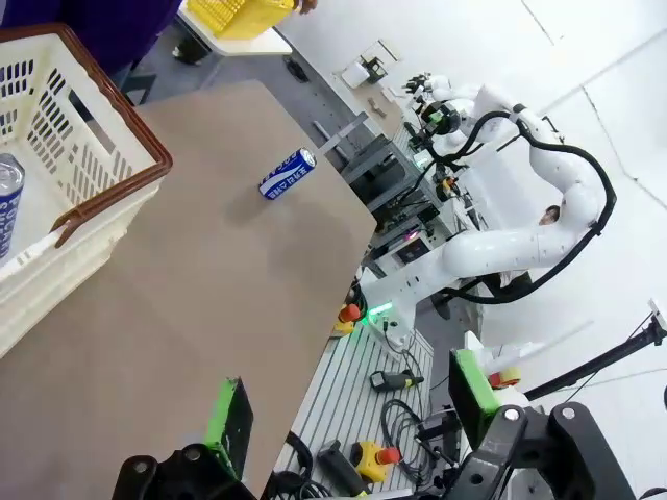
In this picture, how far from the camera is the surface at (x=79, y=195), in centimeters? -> Depth: 37.6 cm.
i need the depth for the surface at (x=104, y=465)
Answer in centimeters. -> That's 29.7 cm.
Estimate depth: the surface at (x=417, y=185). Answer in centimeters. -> Roughly 213.4 cm from the viewpoint.
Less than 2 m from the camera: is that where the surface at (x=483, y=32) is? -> No
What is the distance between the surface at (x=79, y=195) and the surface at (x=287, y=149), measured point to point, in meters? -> approx 0.552 m
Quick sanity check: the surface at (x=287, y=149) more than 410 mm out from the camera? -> Yes
